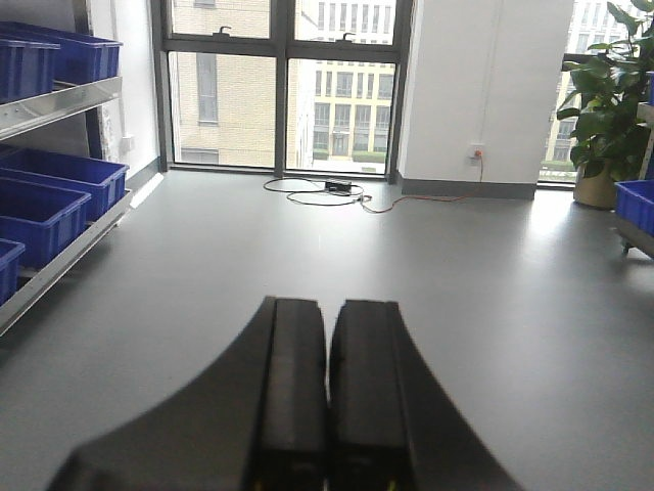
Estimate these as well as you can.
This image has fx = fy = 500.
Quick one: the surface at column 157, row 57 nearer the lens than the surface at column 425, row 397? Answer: no
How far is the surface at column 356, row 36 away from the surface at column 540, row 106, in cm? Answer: 122 cm
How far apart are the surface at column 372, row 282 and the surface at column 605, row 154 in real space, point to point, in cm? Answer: 176 cm
